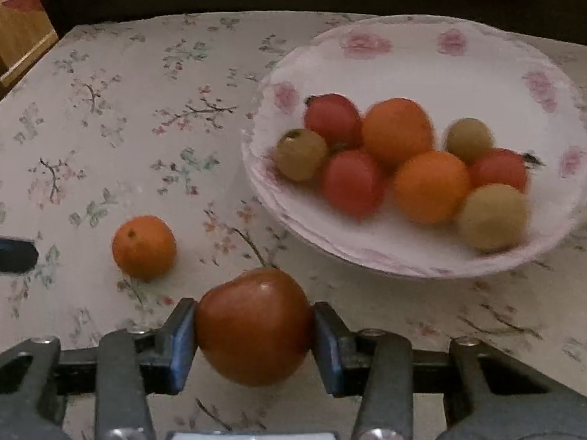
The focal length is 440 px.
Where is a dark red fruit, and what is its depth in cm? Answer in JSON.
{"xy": [253, 326], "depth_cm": 12.5}
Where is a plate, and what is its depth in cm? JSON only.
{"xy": [559, 178], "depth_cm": 17.0}
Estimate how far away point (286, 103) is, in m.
0.242
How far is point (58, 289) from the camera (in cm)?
22.8
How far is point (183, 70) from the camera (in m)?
0.326
